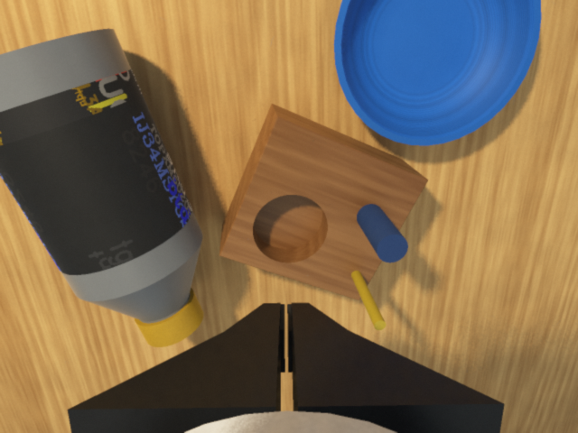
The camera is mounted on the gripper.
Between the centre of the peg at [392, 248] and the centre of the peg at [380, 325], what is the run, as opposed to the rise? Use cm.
3.1 centimeters
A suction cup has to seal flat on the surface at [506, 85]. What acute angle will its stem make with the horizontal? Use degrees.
31 degrees
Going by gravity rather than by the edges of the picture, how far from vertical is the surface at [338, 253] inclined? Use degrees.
90 degrees
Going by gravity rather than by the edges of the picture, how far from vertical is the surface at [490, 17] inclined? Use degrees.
54 degrees
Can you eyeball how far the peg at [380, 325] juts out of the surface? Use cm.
3.8 centimeters
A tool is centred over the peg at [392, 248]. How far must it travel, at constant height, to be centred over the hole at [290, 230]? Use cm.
3.6 centimeters
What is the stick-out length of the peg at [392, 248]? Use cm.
3.1 centimeters
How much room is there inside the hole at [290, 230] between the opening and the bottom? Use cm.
1.4 centimeters
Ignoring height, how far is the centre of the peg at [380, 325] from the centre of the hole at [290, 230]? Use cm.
4.1 centimeters
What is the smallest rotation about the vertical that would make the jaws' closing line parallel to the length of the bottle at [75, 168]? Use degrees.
74 degrees
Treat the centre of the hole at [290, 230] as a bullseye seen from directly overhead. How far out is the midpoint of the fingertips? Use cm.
0.9 centimeters
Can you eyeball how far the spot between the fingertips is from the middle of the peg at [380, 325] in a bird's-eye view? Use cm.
4.9 centimeters
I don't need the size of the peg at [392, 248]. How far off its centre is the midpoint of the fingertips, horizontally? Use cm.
4.5 centimeters
